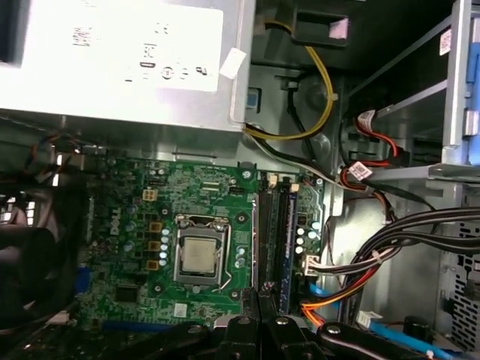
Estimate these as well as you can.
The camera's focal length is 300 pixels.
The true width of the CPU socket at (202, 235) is 2.0 in.
